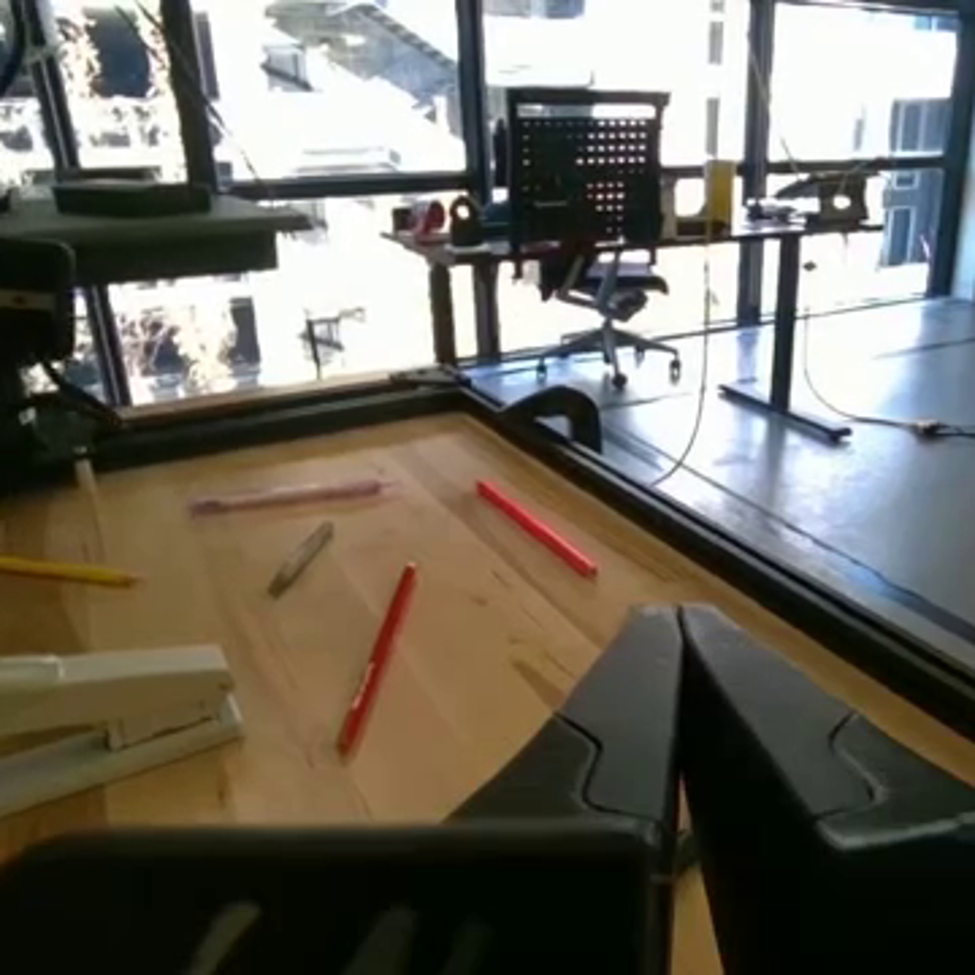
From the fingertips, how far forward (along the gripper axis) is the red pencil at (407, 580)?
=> For the fingertips to be even with the red pencil at (407, 580), the arm must advance 35.9 cm.
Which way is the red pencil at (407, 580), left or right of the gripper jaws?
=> With respect to the fingers, the red pencil at (407, 580) is located on the left.
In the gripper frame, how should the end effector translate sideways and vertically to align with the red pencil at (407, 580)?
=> The in-plane displacement from the gripper axis to the red pencil at (407, 580) amounts to 12.2 cm to the left and 17.1 cm down.
